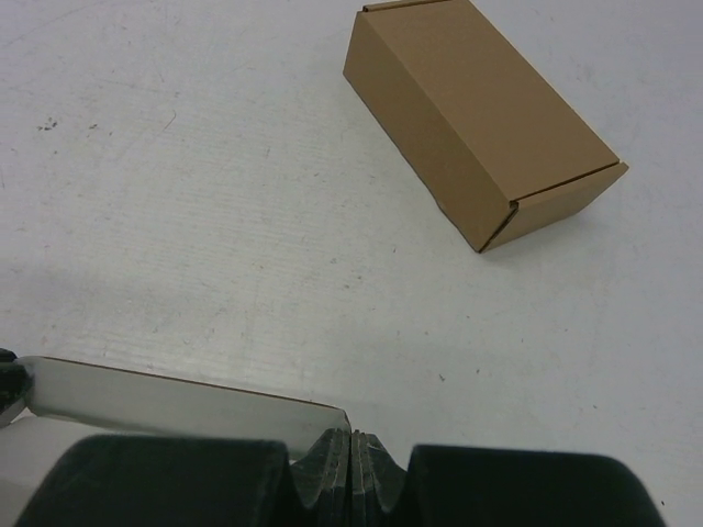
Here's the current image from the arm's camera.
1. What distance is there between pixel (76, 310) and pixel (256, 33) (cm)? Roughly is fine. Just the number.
25
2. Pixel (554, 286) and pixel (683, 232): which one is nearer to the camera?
pixel (554, 286)
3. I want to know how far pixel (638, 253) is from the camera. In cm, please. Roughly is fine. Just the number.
29
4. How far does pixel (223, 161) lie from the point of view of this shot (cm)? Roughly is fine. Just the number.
27
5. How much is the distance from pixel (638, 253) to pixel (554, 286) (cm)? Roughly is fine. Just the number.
8
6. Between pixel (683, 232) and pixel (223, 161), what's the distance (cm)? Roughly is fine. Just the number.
32
